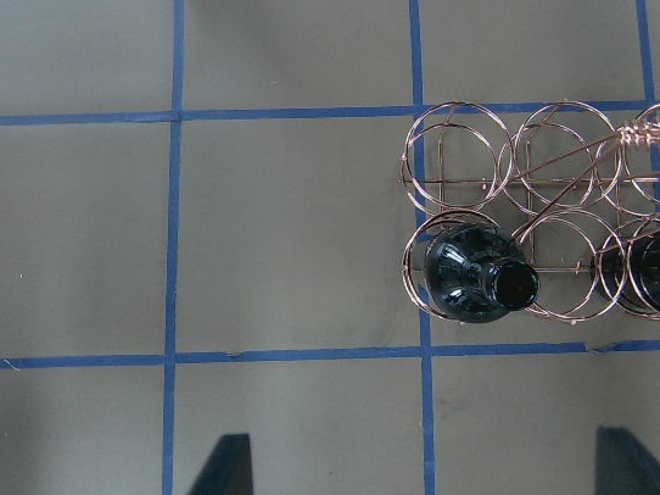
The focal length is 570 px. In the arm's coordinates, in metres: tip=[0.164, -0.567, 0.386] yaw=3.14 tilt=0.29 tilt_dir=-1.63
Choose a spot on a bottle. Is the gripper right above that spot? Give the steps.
Bottle: pixel (460, 257)
Spot straight below the gripper: (387, 365)
Offset right in the image ≈ 0.047 m
Offset up in the image ≈ 0.078 m
Image right, in the arm's axes = (cos(yaw), sin(yaw)) = (cos(3.14), sin(3.14)) = (-1.000, 0.002)
Image up, in the arm's axes = (-sin(yaw), cos(yaw)) = (-0.002, -1.000)
Move = offset right × image right + offset up × image up = 0.047 × (-1.000, 0.002) + 0.078 × (-0.002, -1.000) = (-0.047, -0.078) m
New position = tip + move = (0.164, -0.567) + (-0.047, -0.078) = (0.117, -0.645) m
Length of the move = √((-0.047)² + (-0.078)²) = 0.091 m
Lined up (within 0.02 m)? 0.091 ≥ 0.02, so no
